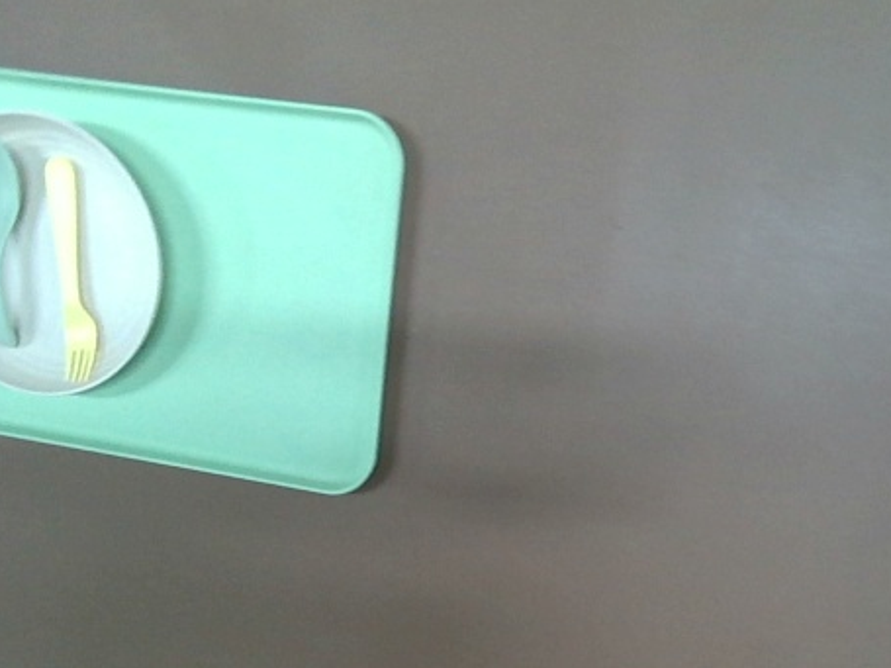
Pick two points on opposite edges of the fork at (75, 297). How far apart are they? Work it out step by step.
Physical size ≈ 15.9 cm
Edge pixels: (60, 156), (85, 380)
Apparent size = √((85 - 60)² + (380 - 156)²) = 225 px
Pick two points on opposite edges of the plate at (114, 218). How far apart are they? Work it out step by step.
Physical size ≈ 19.4 cm
Edge pixels: (45, 116), (45, 392)
Apparent size = 392 - 116 = 276 px
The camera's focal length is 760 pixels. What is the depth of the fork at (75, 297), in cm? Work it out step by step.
Depth = focal length × physical size / apparent size = 760 × 15.9 / 225 = 53.7 cm
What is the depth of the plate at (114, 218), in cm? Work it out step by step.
Depth = focal length × physical size / apparent size = 760 × 19.4 / 276 = 53.4 cm
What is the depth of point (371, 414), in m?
0.541
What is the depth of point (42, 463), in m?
0.594
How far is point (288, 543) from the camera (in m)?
0.572
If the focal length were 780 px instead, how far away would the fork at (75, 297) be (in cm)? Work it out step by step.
Depth = focal length × physical size / apparent size = 780 × 15.9 / 225 = 55.1 cm
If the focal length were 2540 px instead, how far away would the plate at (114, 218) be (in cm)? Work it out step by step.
Depth = focal length × physical size / apparent size = 2540 × 19.4 / 276 = 178.5 cm
